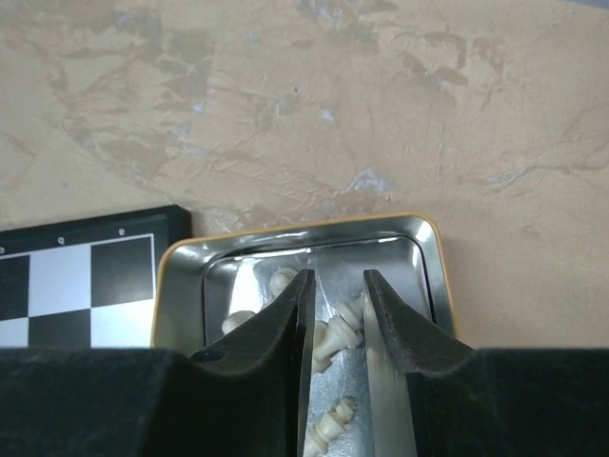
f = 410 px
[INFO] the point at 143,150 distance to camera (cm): 24
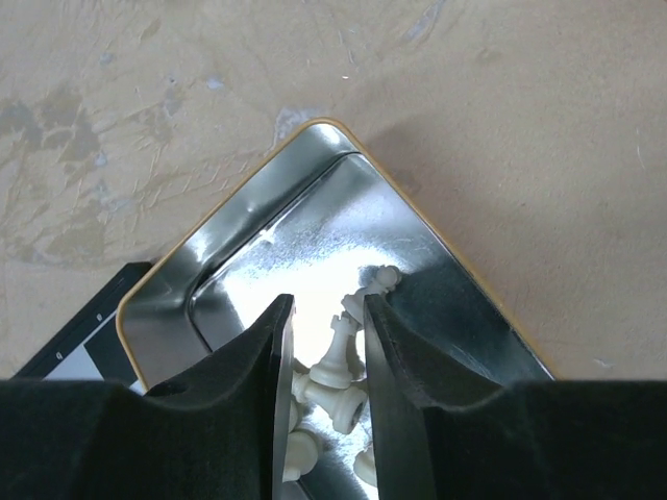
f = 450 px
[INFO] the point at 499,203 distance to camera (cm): 18
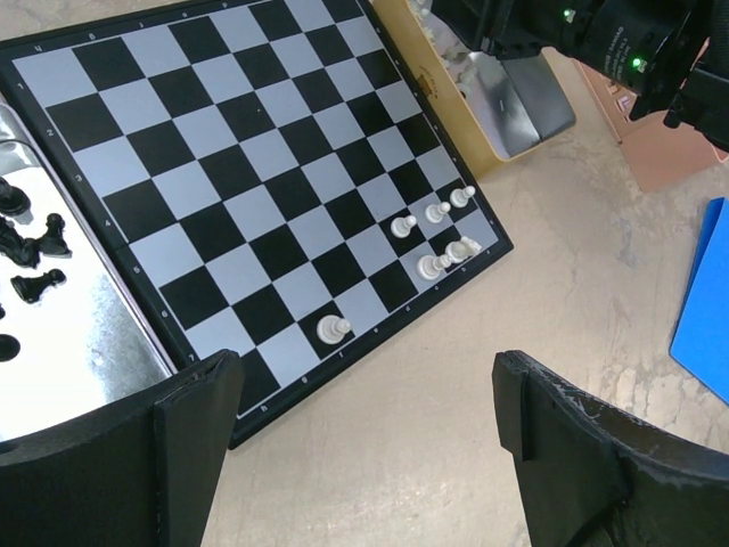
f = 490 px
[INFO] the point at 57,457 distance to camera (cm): 7
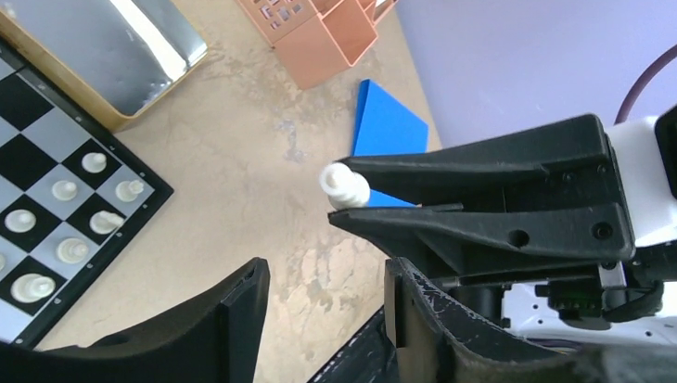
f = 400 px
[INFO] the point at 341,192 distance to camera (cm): 16
